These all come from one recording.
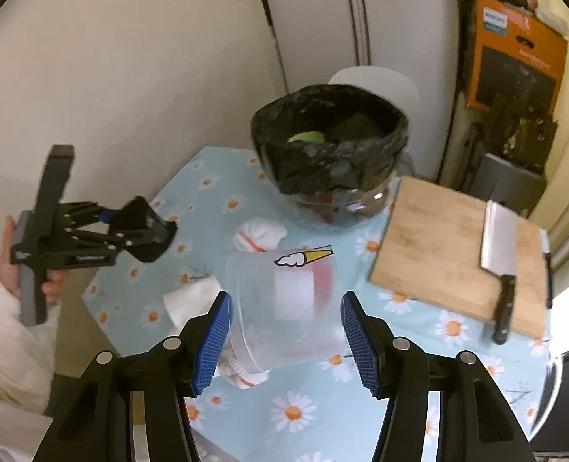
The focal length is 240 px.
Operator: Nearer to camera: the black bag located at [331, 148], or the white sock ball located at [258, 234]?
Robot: The black bag
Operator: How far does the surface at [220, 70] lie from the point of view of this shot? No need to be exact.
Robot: About 71 centimetres
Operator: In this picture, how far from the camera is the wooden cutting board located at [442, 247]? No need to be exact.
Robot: About 34 centimetres
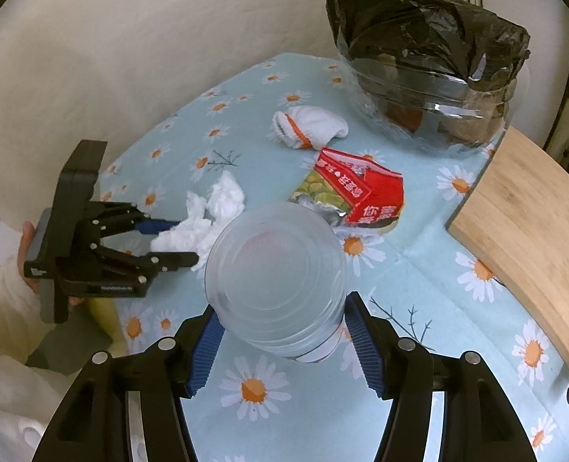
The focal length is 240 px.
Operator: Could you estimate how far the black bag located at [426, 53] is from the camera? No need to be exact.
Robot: About 13 centimetres
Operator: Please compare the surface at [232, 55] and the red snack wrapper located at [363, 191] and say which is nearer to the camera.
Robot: The red snack wrapper located at [363, 191]
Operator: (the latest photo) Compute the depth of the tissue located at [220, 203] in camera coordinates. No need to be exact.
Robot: About 22 centimetres
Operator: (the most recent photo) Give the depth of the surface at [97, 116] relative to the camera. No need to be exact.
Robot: About 41 centimetres
